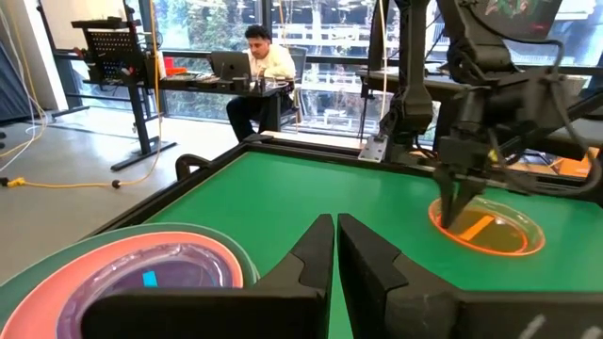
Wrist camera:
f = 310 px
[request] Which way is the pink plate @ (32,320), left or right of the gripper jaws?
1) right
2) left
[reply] 2
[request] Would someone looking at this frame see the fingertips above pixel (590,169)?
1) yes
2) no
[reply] 2
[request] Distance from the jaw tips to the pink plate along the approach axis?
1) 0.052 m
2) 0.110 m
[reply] 2
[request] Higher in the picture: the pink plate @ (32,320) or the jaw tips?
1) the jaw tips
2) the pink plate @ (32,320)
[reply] 1
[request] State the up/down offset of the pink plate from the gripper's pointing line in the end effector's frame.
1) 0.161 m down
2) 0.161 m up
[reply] 1
